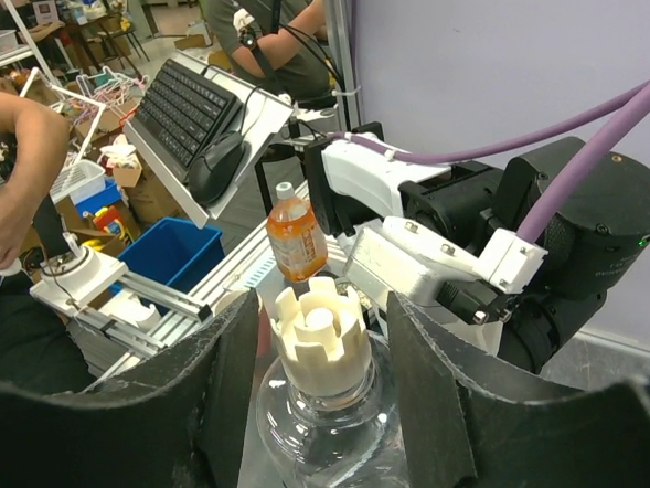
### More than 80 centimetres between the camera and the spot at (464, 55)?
No

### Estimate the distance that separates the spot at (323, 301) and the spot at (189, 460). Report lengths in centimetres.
7.9 centimetres

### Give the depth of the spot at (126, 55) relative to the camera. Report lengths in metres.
4.590 metres

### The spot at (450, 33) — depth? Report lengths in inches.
22.5 inches

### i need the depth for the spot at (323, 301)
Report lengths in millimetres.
145 millimetres

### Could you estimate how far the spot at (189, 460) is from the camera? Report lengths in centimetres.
7.1 centimetres

